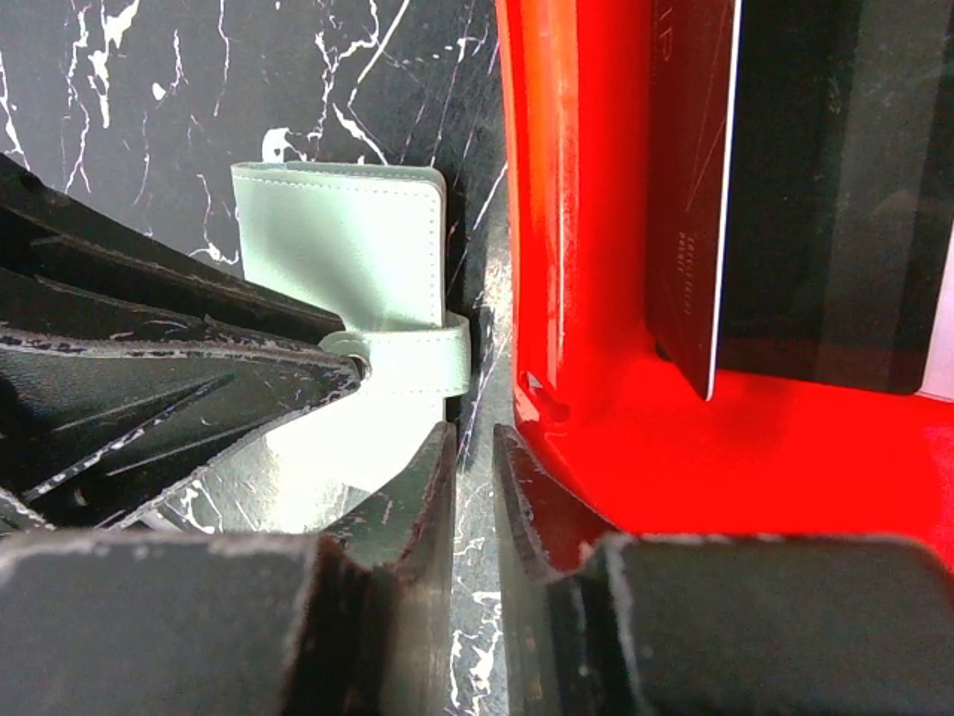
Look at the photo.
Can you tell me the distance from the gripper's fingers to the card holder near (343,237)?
7.1 centimeters
